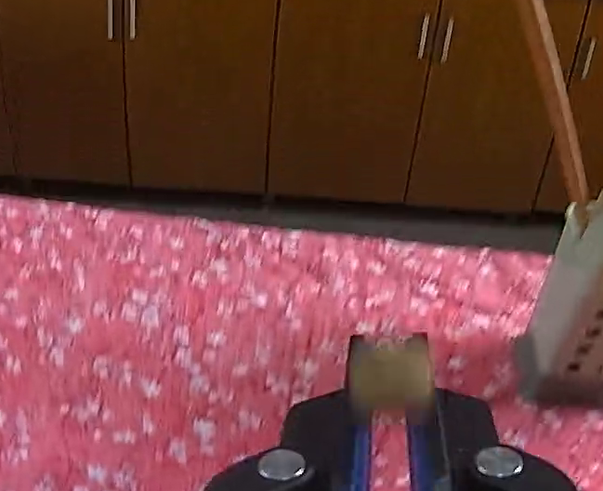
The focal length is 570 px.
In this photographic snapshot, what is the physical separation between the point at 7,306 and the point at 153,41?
3.562 ft

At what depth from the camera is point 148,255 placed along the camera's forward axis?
38.4 centimetres

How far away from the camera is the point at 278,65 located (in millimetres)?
1305

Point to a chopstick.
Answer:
(388, 383)

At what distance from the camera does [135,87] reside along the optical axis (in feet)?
4.41

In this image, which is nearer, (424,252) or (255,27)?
(424,252)

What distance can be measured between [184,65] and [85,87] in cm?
27.3

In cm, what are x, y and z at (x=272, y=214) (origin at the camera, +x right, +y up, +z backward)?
(-7.7, 8.2, -152.0)

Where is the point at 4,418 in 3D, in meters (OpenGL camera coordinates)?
(-0.161, -0.092, -0.266)

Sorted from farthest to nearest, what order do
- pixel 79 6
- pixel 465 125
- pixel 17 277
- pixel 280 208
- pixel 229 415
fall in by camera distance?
pixel 280 208, pixel 465 125, pixel 79 6, pixel 17 277, pixel 229 415

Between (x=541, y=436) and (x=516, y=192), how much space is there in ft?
4.36

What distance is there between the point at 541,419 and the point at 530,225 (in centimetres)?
139.0

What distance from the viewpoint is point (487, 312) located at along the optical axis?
1.184 ft

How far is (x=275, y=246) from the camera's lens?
0.40m

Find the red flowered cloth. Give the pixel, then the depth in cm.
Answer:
[19, 351], 30.4 cm

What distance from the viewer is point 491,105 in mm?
1346

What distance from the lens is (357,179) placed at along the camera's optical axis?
1484 mm

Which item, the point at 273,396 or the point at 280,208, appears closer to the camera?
the point at 273,396

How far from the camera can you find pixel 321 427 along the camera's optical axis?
9.5 centimetres
